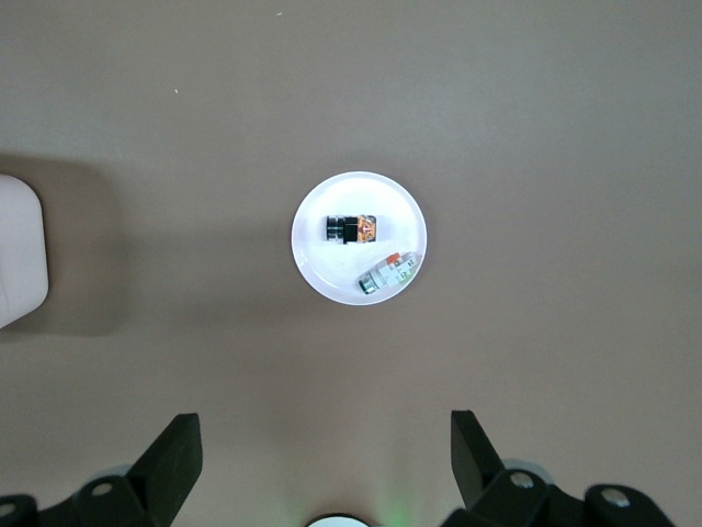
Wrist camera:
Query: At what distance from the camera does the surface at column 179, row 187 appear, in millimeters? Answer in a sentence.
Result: The distance between the lens and the surface at column 179, row 187 is 586 millimeters.
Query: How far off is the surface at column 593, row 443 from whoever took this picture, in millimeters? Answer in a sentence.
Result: In this image, the depth of the surface at column 593, row 443 is roughly 664 millimeters.
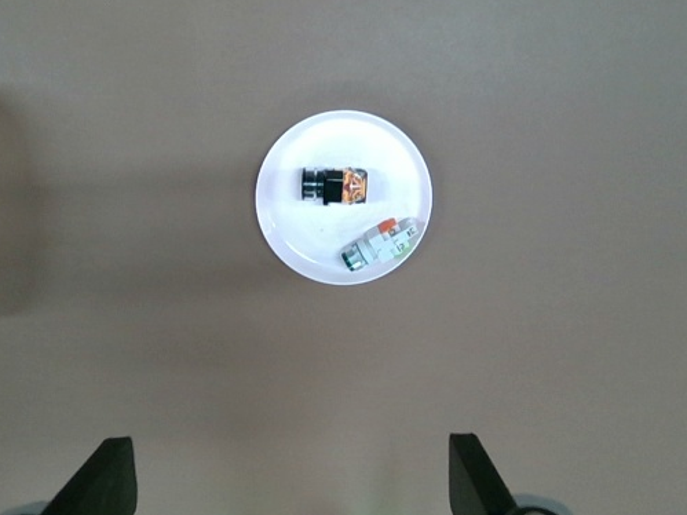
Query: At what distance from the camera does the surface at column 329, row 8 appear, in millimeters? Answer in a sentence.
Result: The distance between the lens and the surface at column 329, row 8 is 521 millimeters.
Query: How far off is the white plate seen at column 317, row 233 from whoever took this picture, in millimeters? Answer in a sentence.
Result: In this image, the depth of the white plate seen at column 317, row 233 is roughly 580 millimeters.
